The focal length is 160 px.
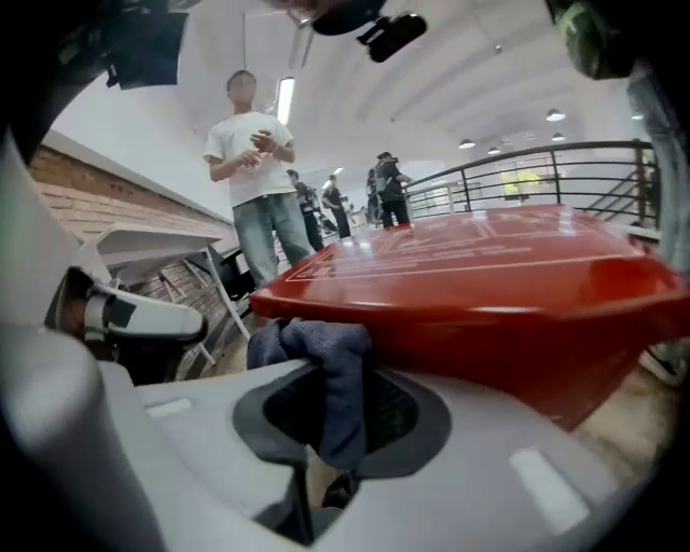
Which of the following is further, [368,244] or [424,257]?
[368,244]

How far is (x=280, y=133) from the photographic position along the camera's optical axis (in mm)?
726

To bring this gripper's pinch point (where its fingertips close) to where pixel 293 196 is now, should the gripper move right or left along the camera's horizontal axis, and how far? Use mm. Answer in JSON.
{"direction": "left", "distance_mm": 281}

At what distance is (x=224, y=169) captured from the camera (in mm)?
604

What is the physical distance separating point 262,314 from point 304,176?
4497 mm

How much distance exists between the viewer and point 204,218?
6.116 feet

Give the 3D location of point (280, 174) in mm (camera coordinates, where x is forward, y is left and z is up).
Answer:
(763, 349, 544)

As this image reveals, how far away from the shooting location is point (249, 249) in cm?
74.8

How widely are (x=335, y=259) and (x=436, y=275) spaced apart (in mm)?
100

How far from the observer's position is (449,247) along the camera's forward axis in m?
0.112

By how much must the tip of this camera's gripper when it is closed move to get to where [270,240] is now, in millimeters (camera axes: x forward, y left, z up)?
(694, 389, 230)

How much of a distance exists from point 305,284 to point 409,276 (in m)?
0.088

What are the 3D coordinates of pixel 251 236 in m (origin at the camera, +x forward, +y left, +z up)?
(0.738, 0.469, 0.190)

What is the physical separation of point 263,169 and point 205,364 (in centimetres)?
138.0

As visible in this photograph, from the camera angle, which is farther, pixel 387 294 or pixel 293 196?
pixel 293 196

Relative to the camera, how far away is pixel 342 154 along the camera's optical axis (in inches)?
149.53

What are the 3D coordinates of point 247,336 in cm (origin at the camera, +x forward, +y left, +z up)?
(98.6, 67.8, -43.2)

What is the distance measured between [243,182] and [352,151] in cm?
434.6

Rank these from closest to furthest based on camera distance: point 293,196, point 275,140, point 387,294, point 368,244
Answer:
point 387,294 < point 368,244 < point 275,140 < point 293,196

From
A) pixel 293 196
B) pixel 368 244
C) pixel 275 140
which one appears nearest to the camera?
pixel 368 244

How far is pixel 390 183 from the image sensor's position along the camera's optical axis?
2062 millimetres

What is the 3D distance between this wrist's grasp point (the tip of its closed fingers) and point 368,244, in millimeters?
114

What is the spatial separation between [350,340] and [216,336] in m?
1.804

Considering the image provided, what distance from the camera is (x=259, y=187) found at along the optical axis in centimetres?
69.9

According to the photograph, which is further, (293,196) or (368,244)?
(293,196)

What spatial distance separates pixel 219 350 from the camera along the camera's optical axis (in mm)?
1077
